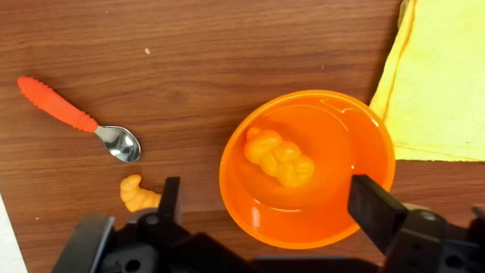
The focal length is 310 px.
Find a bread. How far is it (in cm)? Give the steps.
Location: (279, 159)
Endpoints: (249, 136), (309, 180)
Apparent size = sqrt((309 - 249)^2 + (180 - 136)^2) = 74 px
Real size ≈ 8.0 cm
Distance from the camera = focal length * real size / apparent size = 310 * 8.0 / 74 = 33.5 cm
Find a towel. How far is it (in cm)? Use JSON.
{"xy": [442, 85], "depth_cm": 29.7}
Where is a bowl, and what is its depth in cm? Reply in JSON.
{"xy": [336, 156], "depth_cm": 32.8}
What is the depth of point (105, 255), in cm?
9.8
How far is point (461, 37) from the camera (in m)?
0.283
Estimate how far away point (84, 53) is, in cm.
29.5
